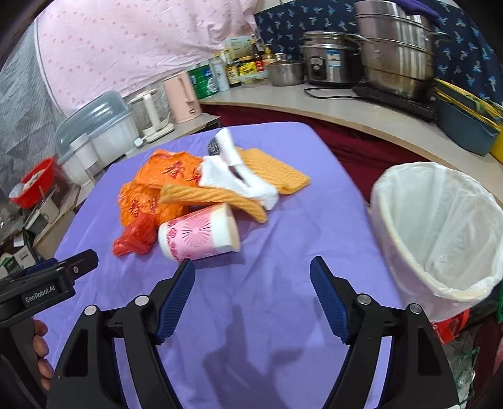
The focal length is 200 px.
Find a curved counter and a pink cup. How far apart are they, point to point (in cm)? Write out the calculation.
Curved counter: at (361, 106), depth ~ 43.0 cm
Pink cup: at (197, 234), depth ~ 19.3 cm
Gap across the image ~ 48.3 cm
Depth gap = 43.0 - 19.3 = 23.7 cm
Straight-line distance = sqrt(gap across the image**2 + depth gap**2) = sqrt(48.3**2 + 23.7**2) = 53.8 cm
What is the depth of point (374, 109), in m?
0.41
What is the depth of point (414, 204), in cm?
27.8
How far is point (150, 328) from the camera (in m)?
0.06
